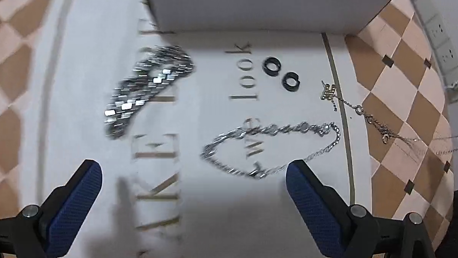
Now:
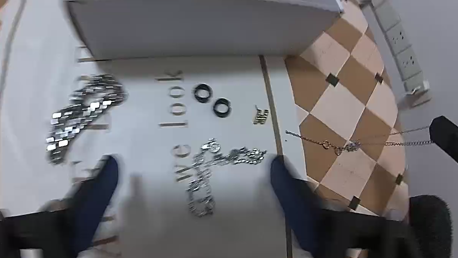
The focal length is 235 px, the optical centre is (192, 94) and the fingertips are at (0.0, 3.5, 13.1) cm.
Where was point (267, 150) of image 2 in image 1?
[336, 125]
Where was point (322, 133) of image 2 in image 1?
[382, 113]
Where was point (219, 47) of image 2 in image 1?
[286, 21]
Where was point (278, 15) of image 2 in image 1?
out of view
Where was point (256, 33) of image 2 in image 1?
[322, 6]
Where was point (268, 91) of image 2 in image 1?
[332, 68]
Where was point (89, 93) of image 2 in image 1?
[155, 64]
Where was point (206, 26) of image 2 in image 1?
out of view
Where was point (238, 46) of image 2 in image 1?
[304, 20]
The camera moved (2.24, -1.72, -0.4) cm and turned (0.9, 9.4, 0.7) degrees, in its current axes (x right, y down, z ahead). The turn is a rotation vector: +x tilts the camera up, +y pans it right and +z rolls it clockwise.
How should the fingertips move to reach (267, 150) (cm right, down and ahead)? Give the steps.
Same point in image 1: (336, 125)
Lens distortion: noticeable, but triangulation still works here
Corrected for the turn = (336, 125) rotated by (-0.9, -9.4, -0.7) degrees = (288, 125)
Disparity in y = 125 - 150 = -25 px
Pixels from centre = 125 - 94 = 31 px
Depth = (focal length * move down - pixels from centre * move ahead) / disparity = (235 * (-1.72) - 31 * (-0.4)) / (-25) = (-404.2 - (-12.4)) / (-25) = -391.8 / (-25) = 15.7 cm
Right of the camera ~ 5.3 cm
Down from the camera ~ 4.0 cm
Offset = (right, down, depth) - fingertips = (5.3, 4.0, 15.7) - (0.0, 3.5, 13.1) = (5.3, 0.5, 2.6) cm
Between the fingers? no
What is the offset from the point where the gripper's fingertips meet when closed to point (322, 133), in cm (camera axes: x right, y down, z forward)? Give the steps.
Same point in image 1: (382, 113)
Lens distortion: too large to triangulate
Depth by eye ~ 17.8 cm
Right of the camera ~ 11.2 cm
Down from the camera ~ 3.4 cm
Offset = (right, down, depth) - fingertips = (11.2, 3.4, 17.8) - (0.0, 3.5, 13.1) = (11.2, -0.1, 4.7) cm
Between the fingers? no
